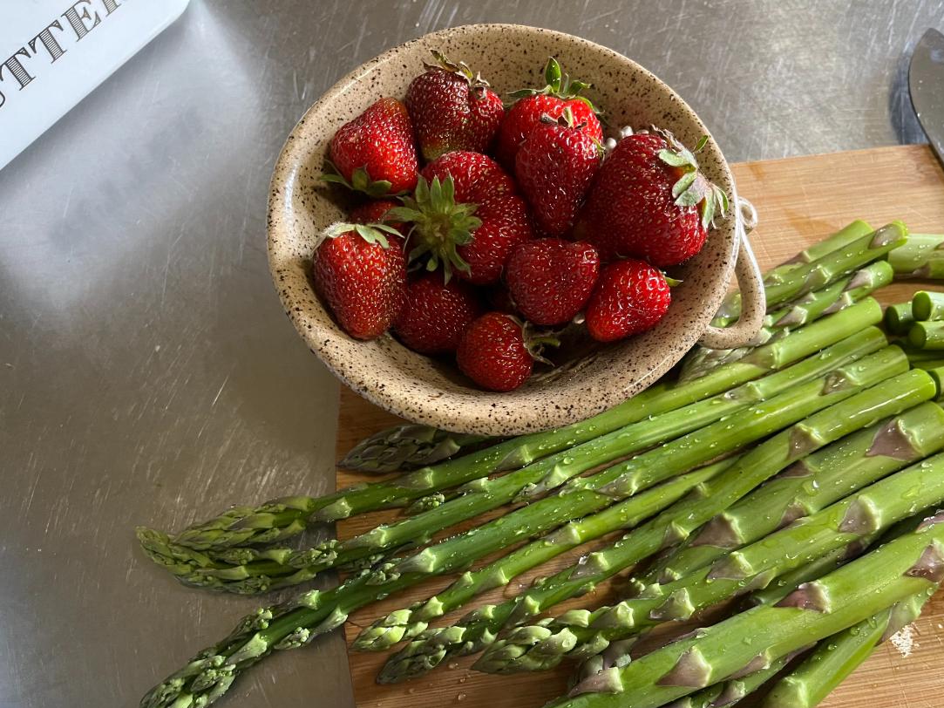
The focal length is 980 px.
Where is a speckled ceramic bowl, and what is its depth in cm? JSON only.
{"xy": [440, 376], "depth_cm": 27.1}
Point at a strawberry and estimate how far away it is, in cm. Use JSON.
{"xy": [650, 200], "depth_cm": 24.6}
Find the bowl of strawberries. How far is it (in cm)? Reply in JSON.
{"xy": [506, 229], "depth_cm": 26.1}
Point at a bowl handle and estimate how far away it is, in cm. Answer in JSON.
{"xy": [747, 292], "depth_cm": 27.8}
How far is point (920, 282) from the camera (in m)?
0.324
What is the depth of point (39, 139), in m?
0.369
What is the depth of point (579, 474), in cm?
28.3
